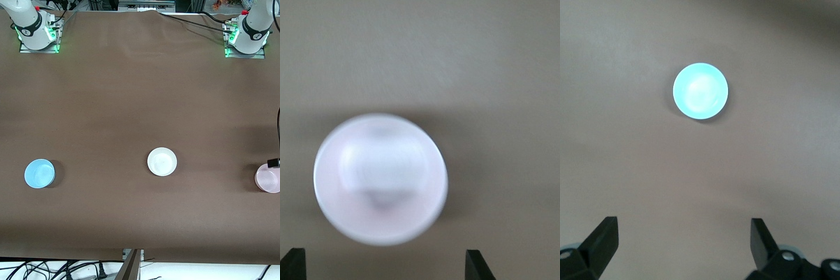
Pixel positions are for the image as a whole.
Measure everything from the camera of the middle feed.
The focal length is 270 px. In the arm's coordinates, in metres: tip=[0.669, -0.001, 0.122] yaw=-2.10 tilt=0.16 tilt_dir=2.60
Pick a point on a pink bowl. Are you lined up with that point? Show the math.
Pink bowl: at (380, 179)
Spot straight below the gripper: (393, 183)
Error right in the image ~ -0.014 m
Error up in the image ~ 0.006 m
Image right, in the arm's axes = (cos(yaw), sin(yaw)) = (cos(-2.10), sin(-2.10)) = (-0.505, -0.863)
Image up, in the arm's axes = (-sin(yaw), cos(yaw)) = (0.863, -0.505)
Move = error right * image right + error up * image up = -0.014 * (-0.505, -0.863) + 0.006 * (0.863, -0.505) = (0.012, 0.009) m
Target = tip + move = (0.669, -0.001) + (0.012, 0.009) = (0.681, 0.008) m
Distance to move = sqrt(0.012**2 + 0.009**2) = 0.015 m
Lined up (within 0.02 m)? 0.015 < 0.02, so yes
